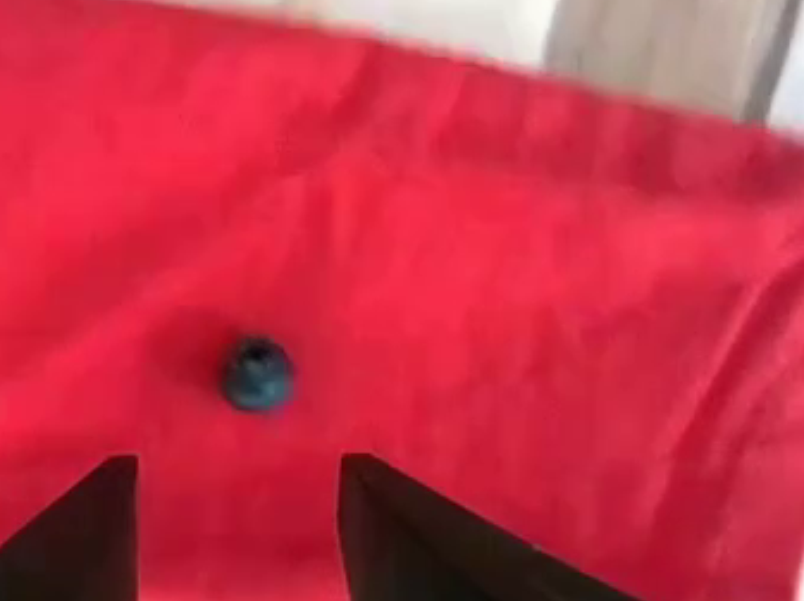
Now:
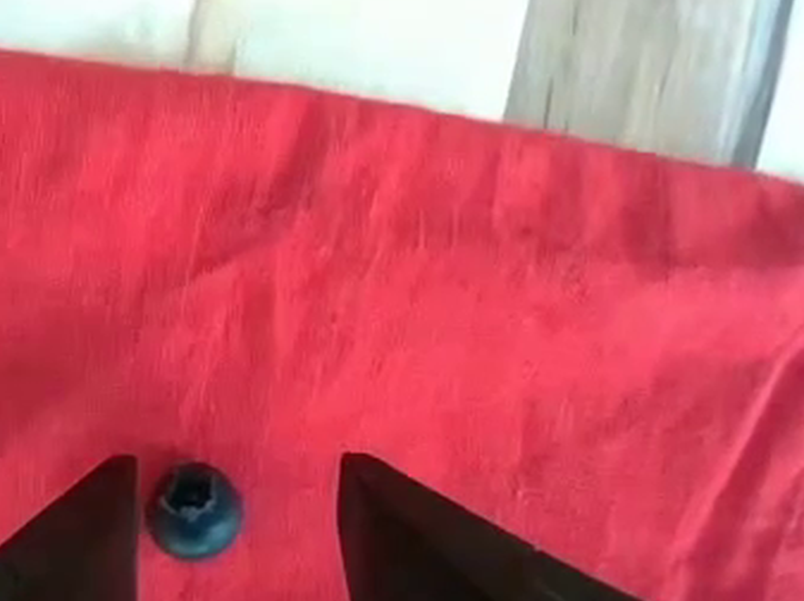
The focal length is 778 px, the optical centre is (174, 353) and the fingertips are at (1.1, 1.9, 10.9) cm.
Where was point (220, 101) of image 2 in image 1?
[299, 46]
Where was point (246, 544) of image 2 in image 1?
[298, 405]
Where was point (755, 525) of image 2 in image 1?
[732, 424]
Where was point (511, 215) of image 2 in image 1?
[534, 149]
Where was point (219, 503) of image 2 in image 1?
[278, 368]
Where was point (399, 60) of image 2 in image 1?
[456, 11]
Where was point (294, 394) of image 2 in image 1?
[346, 283]
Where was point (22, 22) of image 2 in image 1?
out of view
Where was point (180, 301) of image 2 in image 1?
[259, 202]
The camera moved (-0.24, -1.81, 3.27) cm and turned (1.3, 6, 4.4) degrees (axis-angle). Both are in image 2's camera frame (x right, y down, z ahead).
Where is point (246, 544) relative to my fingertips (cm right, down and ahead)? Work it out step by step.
In image 1: (298, 405)
Lens distortion: small
With the camera's turn undone = (298, 405) rotated by (-1.3, -6, -4.4) degrees = (220, 416)
Shift in y = 416 - 544 = -128 px
Pixels from centre = 416 - 353 = 63 px
Depth = (focal length · move down - pixels from centre · move ahead) / shift = (778 · (-1.81) - 63 · 3.27) / (-128) = (-1408.18 - 206.01) / (-128) = -1614.19 / (-128) = 12.6 cm
Right of the camera = (x - centre x) · depth / focal length = (246 - 174) · 12.6 / 778 = 1.2 cm
Down from the camera = (y - centre y) · depth / focal length = (544 - 353) · 12.6 / 778 = 3.1 cm
From the fingertips = (right, down, depth) - fingertips = (1.2, 3.1, 12.6) - (1.1, 1.9, 10.9) = (0.1, 1.2, 1.7) cm
Between the fingers? no
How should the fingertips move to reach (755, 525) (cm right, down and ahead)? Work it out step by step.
In image 1: (732, 424)
Lens distortion: small
With the camera's turn undone = (732, 424) rotated by (-1.3, -6, -4.4) degrees = (622, 399)
Shift in x = 622 - 755 = -133 px
Pixels from centre = 622 - 174 = 448 px
Depth = (focal length · move right - pixels from centre · move ahead) / shift = (778 · (-0.24) - 448 · 3.27) / (-133) = (-186.72 - 1464.96) / (-133) = -1651.68 / (-133) = 12.4 cm
Right of the camera ≈ 9.4 cm
Down from the camera ≈ 2.8 cm
From the fingertips = (right, down, depth) - fingertips = (9.4, 2.8, 12.4) - (1.1, 1.9, 10.9) = (8.3, 0.9, 1.5) cm
Between the fingers? no
